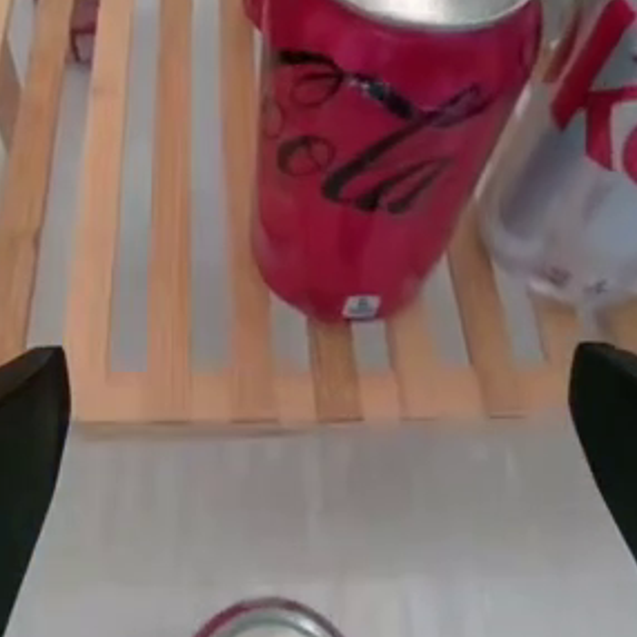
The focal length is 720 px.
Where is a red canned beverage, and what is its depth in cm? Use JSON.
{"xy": [404, 1], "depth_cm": 14.7}
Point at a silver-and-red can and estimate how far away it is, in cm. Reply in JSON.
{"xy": [266, 635], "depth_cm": 23.5}
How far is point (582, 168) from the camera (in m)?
0.20
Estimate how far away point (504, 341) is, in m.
0.24
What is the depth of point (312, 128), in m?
0.17
